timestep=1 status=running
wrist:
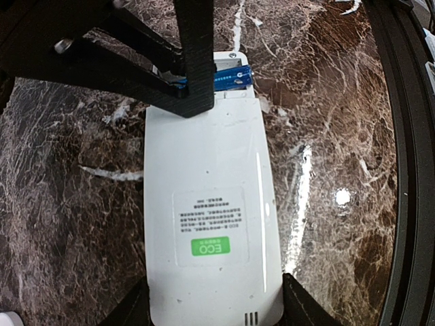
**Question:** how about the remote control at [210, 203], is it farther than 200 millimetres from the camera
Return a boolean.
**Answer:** False

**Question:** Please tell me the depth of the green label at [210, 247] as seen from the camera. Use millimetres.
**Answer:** 86 millimetres

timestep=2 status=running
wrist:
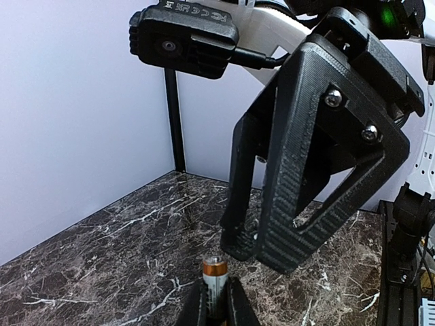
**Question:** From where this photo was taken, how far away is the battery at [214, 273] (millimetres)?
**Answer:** 86 millimetres

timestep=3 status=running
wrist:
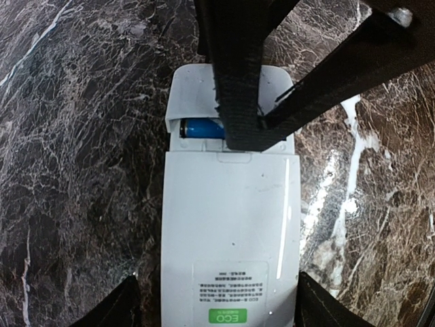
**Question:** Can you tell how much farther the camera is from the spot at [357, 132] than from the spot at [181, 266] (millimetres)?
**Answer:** 26 millimetres

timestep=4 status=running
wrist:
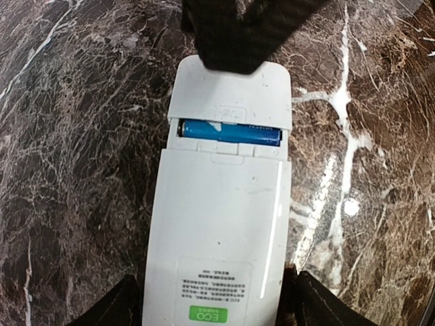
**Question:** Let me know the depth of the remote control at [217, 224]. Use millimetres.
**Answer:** 86 millimetres

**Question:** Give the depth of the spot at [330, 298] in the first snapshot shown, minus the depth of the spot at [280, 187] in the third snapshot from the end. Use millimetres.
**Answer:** 21 millimetres

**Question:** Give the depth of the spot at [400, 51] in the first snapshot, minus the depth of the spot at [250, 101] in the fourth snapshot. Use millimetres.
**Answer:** 41 millimetres

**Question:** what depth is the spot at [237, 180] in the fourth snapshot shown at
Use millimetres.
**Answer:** 90 millimetres

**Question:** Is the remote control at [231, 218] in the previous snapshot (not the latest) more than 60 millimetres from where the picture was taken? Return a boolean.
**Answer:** True

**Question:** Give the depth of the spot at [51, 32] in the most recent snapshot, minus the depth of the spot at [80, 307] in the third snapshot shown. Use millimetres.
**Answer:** 46 millimetres

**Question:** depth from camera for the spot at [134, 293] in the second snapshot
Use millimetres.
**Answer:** 353 millimetres

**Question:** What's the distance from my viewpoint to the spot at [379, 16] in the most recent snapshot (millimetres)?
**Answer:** 134 millimetres

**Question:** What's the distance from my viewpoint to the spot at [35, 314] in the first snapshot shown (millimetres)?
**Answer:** 89 millimetres

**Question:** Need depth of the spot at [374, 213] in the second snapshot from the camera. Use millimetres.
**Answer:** 494 millimetres

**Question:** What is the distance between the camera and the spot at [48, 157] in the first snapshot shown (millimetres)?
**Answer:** 118 millimetres

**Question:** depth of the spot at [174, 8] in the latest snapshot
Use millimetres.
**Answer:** 136 millimetres

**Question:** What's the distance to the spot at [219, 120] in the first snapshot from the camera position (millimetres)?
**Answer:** 102 millimetres

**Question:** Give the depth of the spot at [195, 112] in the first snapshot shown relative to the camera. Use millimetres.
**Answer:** 99 millimetres

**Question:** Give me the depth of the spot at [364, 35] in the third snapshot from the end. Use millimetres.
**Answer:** 72 millimetres

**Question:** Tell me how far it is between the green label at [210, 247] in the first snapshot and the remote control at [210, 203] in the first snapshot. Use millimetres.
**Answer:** 17 millimetres

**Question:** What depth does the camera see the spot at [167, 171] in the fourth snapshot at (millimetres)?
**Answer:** 92 millimetres

